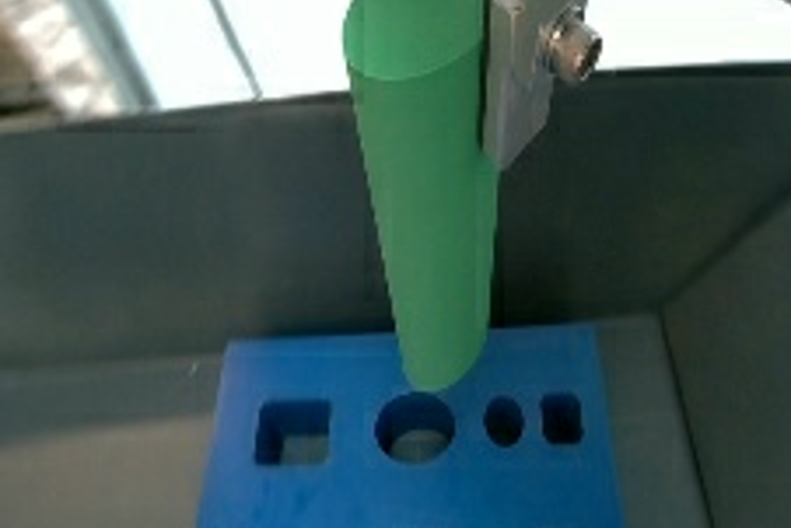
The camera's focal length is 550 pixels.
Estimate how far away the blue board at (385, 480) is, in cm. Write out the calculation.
Physical size ≈ 22.5 cm
Opposite edges: (208, 480), (614, 480)
Size in pixels = 614 - 208 = 406 px
Distance = focal length · physical size / size in pixels = 550 · 22.5 / 406 = 30.5 cm
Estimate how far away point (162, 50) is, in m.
0.42
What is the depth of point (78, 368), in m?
0.39
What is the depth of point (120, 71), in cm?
36.5
